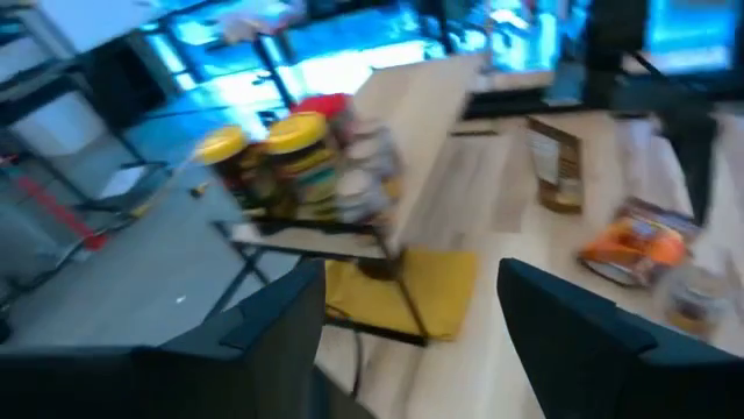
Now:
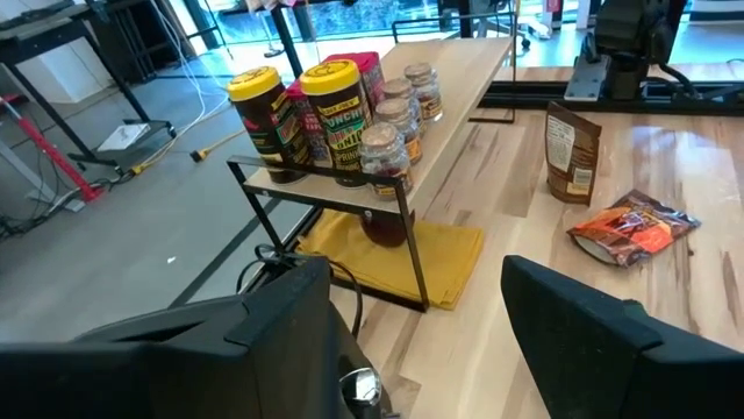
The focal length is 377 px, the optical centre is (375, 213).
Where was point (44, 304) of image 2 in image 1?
hidden
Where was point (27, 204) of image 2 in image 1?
[35, 260]
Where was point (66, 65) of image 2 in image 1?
[60, 118]
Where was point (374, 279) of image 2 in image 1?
[372, 318]
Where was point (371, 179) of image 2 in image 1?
[350, 228]
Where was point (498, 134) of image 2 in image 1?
[482, 148]
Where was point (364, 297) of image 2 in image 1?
[364, 339]
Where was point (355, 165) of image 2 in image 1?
[333, 215]
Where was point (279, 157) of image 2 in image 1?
[261, 210]
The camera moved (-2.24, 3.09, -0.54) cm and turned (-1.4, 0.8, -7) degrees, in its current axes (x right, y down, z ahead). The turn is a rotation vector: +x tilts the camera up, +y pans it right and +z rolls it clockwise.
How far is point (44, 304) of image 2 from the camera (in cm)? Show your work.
In image 1: hidden, so can't triangulate
Depth ≈ 179.1 cm
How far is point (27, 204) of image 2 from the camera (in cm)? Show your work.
In image 1: (35, 260)
Lens distortion: small
With the camera's turn undone = (35, 260) rotated by (1.4, -0.8, 7) degrees = (23, 209)
Parallax in y = 209 - 204 = 5 px, too small to triangulate
Depth ≈ 256.1 cm
